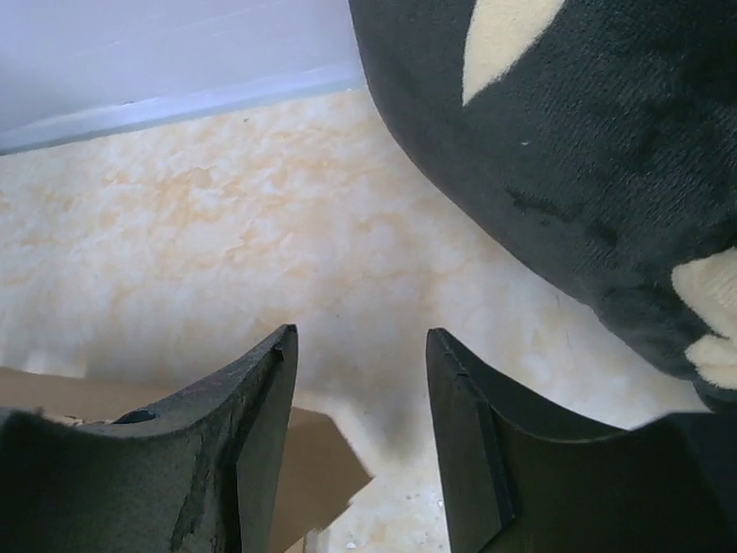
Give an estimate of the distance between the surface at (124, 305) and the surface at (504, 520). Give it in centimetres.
roughly 52.1cm
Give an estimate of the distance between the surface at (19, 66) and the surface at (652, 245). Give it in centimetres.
roughly 64.6cm
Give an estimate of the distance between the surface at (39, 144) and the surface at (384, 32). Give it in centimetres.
roughly 59.3cm
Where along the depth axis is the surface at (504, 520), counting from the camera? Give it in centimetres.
The surface at (504, 520) sits about 6.8cm away.
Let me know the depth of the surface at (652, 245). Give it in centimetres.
That's 18.8cm.
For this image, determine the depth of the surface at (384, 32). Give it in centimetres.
23.8cm, roughly.
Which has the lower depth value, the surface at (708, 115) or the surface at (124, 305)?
The surface at (708, 115), it seems.
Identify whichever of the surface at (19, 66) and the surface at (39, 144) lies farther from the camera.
Looks like the surface at (39, 144).
